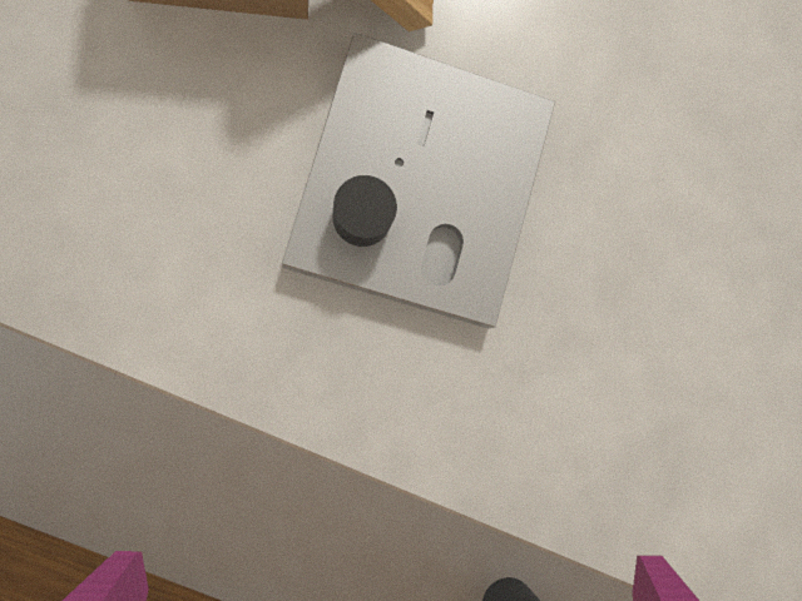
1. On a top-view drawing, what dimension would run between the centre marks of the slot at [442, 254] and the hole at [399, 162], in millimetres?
roughly 54 mm
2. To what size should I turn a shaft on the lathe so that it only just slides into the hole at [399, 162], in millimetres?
roughly 5 mm
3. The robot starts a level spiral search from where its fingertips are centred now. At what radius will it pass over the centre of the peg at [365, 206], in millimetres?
roughly 119 mm
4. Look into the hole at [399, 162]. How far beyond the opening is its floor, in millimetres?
roughly 3 mm
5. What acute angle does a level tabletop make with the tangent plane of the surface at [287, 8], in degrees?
roughly 90 deg
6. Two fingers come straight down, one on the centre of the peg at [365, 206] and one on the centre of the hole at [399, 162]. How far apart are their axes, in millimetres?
roughly 36 mm
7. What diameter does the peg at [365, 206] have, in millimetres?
roughly 31 mm
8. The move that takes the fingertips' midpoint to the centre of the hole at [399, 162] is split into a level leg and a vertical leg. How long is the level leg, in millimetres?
roughly 151 mm
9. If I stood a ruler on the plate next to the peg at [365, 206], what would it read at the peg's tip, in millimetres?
roughly 26 mm
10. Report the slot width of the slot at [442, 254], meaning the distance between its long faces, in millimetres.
roughly 19 mm
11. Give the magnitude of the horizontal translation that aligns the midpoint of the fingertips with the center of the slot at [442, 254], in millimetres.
roughly 111 mm
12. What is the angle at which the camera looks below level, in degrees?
roughly 82 deg
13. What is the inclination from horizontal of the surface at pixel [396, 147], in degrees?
roughly 0 deg
